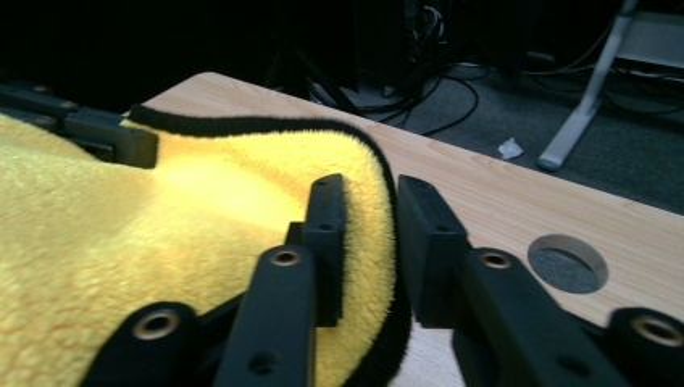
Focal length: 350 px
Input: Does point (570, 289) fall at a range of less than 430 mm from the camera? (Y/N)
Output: Y
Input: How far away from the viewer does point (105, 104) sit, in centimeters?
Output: Roughly 100.1 cm.
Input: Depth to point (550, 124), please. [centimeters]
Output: Approximately 133.5 cm.
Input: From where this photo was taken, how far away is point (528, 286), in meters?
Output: Roughly 0.060 m from the viewpoint.
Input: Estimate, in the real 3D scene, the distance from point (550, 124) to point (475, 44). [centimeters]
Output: 58.3 cm or so.
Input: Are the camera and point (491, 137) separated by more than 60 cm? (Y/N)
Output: Y
